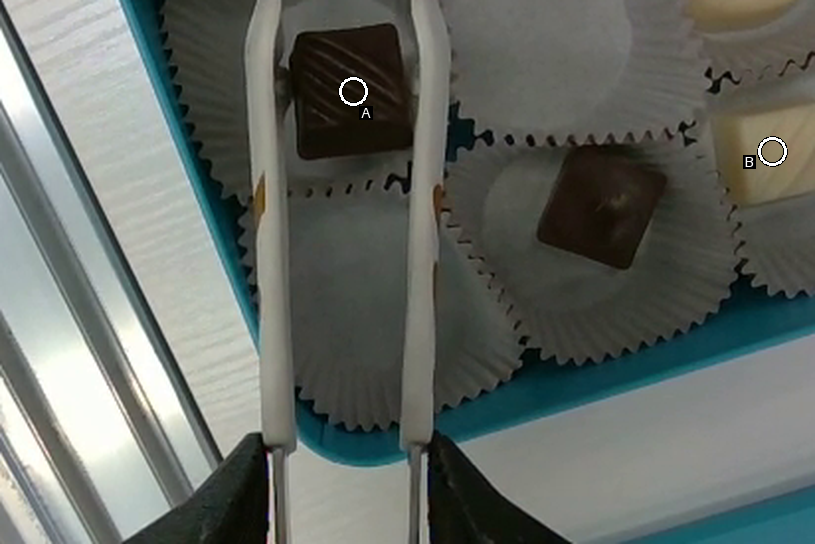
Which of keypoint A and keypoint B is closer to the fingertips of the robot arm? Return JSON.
{"estimate": "keypoint A"}

